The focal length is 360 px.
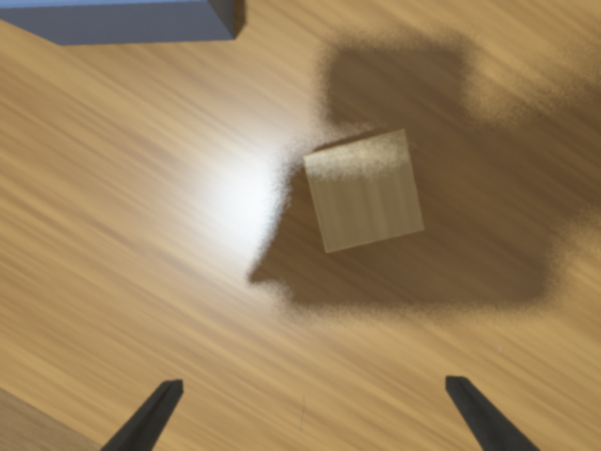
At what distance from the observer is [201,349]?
0.551 ft

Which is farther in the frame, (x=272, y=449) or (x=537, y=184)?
(x=272, y=449)

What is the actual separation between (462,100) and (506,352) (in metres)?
0.111

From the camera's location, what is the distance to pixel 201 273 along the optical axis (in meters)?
0.161

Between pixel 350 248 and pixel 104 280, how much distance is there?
0.367 ft

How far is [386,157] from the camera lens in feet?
0.380

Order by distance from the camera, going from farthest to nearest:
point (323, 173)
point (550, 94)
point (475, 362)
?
point (475, 362) > point (550, 94) > point (323, 173)

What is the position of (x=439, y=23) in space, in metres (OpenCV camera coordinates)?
(0.053, -0.078, 0.139)

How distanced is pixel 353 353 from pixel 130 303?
4.11 inches

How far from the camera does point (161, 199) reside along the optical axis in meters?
0.156

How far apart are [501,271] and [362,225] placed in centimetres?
7.6

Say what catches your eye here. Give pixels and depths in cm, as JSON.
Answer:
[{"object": "block", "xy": [364, 191], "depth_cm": 11.8}]

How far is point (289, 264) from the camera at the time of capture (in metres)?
0.159

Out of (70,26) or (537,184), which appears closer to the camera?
(70,26)

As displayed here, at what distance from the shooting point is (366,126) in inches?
5.78

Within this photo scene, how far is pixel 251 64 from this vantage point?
145 mm

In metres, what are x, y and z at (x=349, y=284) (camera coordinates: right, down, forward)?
(0.022, 0.026, 0.159)

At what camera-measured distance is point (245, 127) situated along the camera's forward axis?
149 millimetres
